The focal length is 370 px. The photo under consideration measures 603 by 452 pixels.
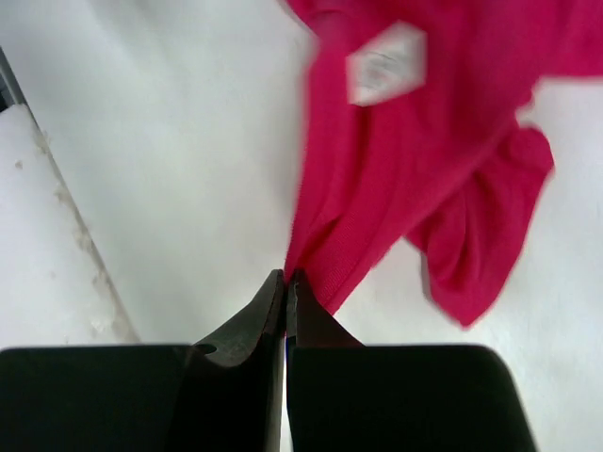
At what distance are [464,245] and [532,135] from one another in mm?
83

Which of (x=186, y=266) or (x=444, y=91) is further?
(x=186, y=266)

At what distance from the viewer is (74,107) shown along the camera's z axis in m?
0.30

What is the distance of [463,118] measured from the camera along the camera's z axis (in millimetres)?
237

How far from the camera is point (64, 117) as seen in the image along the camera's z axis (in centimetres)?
30.1

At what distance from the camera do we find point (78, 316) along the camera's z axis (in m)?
0.29

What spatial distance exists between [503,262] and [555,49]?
134 millimetres

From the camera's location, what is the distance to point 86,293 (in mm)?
288

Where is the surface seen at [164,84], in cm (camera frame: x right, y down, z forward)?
(-10.8, -11.3, 28.9)

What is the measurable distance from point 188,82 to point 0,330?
250 millimetres

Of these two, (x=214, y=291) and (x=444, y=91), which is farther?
(x=214, y=291)

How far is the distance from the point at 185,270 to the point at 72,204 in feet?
0.36

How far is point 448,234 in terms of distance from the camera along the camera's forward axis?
239 mm

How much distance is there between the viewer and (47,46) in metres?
0.31

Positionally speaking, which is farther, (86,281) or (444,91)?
(86,281)

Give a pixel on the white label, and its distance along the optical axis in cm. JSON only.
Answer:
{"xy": [385, 64], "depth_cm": 24.0}

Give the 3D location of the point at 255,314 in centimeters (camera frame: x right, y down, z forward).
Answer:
(-1.3, 2.3, 9.8)

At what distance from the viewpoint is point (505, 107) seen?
0.756 ft
